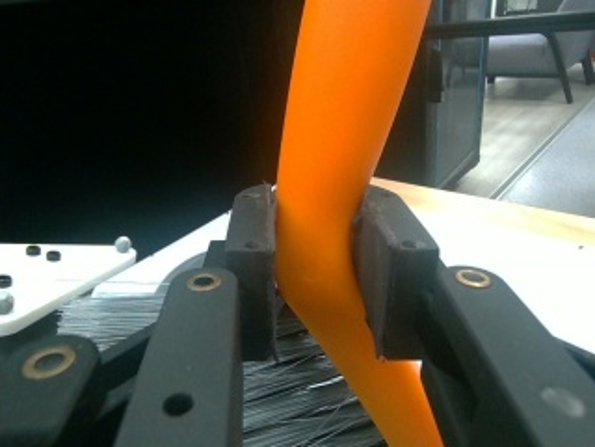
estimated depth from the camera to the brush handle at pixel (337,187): 0.09 metres.
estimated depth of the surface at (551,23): 0.98 metres.
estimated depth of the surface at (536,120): 2.77 metres.
